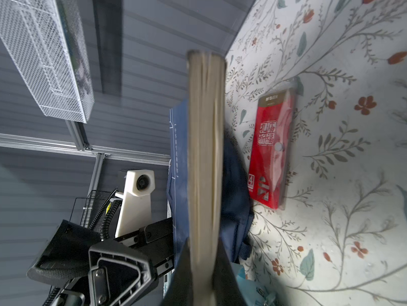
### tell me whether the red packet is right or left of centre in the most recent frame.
right

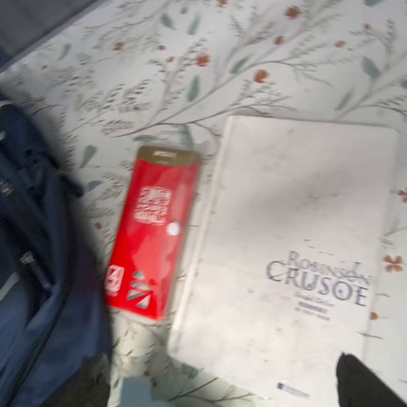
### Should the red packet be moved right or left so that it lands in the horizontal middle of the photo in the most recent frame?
right

